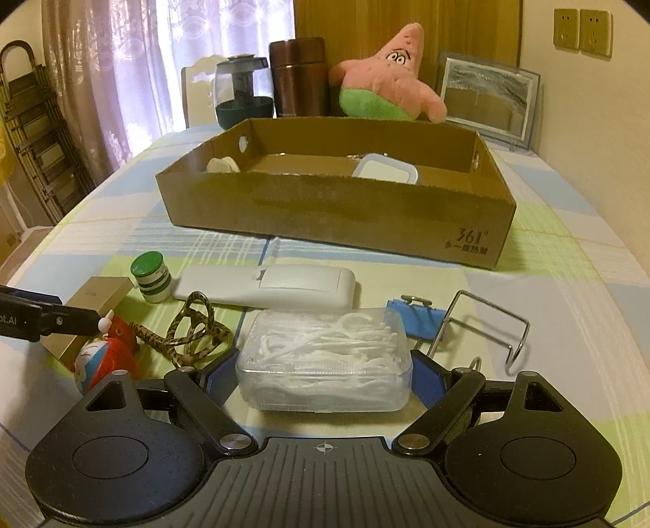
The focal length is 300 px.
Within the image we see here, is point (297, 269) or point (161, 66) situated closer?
point (297, 269)

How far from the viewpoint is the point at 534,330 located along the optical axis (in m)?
0.18

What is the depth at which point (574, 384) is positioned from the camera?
5.74 inches

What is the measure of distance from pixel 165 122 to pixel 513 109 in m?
1.61

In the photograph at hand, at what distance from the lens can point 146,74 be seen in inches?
44.90

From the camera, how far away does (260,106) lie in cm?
51.9

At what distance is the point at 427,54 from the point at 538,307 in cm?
57.6

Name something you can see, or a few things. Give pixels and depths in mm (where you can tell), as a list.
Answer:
- pink plush (386, 81): 435 mm
- white lidded container (386, 170): 254 mm
- white remote (267, 286): 210 mm
- patterned band (194, 329)
- blue clip (419, 316): 183 mm
- wire rack (488, 333)

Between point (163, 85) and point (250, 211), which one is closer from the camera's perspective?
point (250, 211)

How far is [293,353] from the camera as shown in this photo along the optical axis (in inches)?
4.92

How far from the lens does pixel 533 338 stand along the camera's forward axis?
0.587 ft

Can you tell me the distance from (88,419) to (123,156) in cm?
202.7

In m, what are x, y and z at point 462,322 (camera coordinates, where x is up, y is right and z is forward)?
(-0.029, 0.097, 0.196)

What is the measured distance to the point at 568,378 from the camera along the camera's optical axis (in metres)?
0.15

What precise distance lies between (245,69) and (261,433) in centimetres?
59.5

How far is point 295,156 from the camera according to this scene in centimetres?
42.6

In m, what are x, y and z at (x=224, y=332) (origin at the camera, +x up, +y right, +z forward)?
(-0.034, -0.066, 0.192)

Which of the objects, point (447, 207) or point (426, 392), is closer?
point (426, 392)
